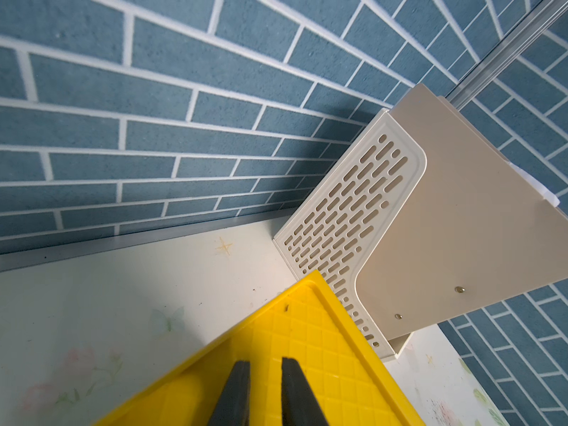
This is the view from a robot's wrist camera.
**Tell me the distance from the viewpoint to the surface at (479, 156).
[A] 27 cm
[B] 38 cm**
A

**Please tell me the depth of the surface at (53, 152) as seen from the camera.
[A] 10 cm
[B] 5 cm
[C] 20 cm
[D] 2 cm**
C

**Measure the straight-line distance from the surface at (405, 362) to the surface at (276, 102).
[A] 28 cm
[B] 50 cm**
B

**I'd like to know how much farther the surface at (405, 362) is than the surface at (276, 102) from where the camera is.
[A] 16 cm
[B] 10 cm
[C] 40 cm
[D] 25 cm**
A

**Roughly how far is the surface at (264, 339) from the surface at (29, 272) in the actual scene?
[A] 7 cm
[B] 31 cm
[C] 63 cm
[D] 15 cm**
B

**So which is further, the surface at (264, 339) or the surface at (470, 237)?
[A] the surface at (264, 339)
[B] the surface at (470, 237)**
B

**Tell me how far into the scene the surface at (29, 272) sits, measured from the camera.
[A] 24 cm
[B] 64 cm
[C] 103 cm
[D] 39 cm**
A

